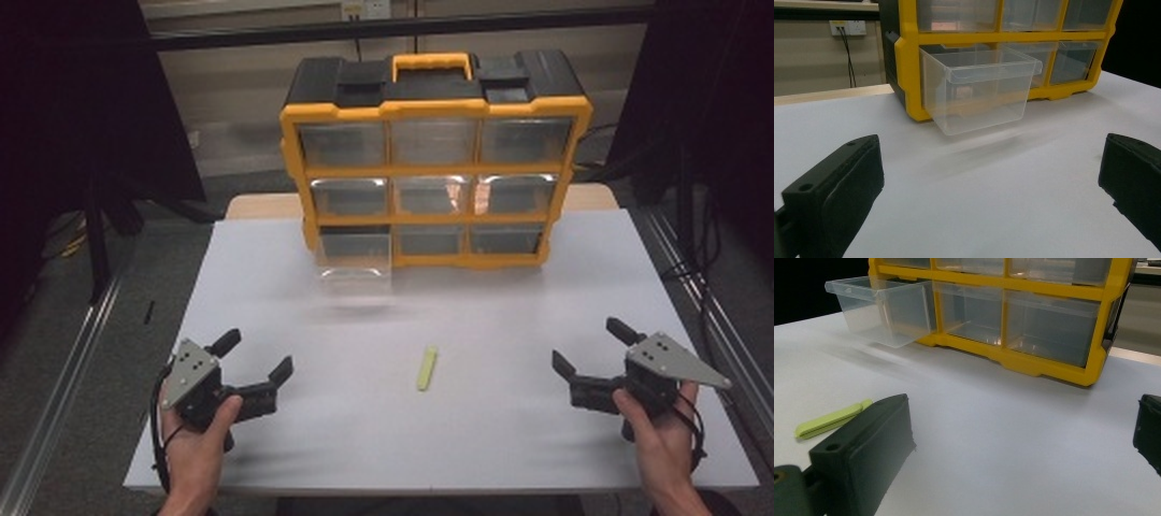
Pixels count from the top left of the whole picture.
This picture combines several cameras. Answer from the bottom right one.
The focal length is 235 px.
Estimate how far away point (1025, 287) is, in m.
0.276
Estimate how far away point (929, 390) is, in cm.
28.2
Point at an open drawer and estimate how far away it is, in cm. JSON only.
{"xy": [881, 308], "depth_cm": 29.8}
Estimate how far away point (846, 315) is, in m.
0.347
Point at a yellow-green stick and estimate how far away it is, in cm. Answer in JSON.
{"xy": [832, 419], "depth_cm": 21.8}
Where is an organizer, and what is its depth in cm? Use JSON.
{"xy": [1053, 363], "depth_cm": 30.0}
